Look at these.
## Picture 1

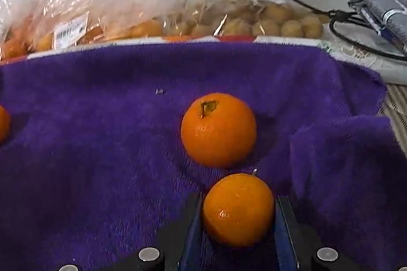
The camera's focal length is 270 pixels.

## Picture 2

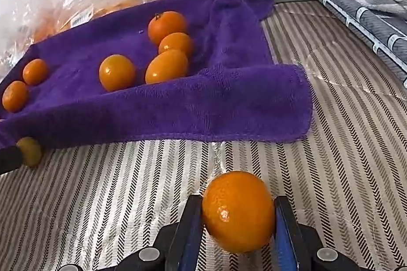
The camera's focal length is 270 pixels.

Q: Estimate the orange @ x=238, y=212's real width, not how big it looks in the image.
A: Roughly 0.029 meters
